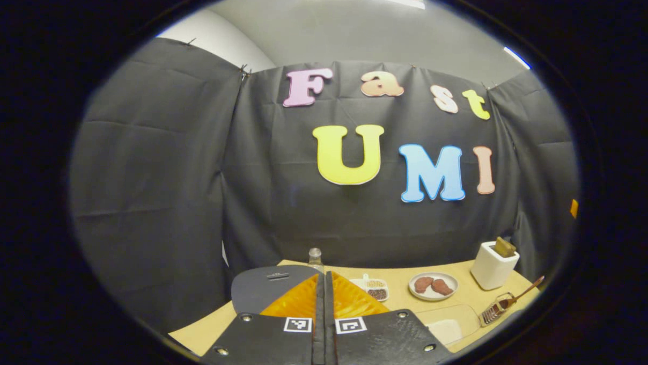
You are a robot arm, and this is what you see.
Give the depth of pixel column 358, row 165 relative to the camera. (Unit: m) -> It's 0.810m away.
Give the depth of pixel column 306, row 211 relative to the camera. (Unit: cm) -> 83.5cm from the camera.
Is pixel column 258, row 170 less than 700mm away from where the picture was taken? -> no
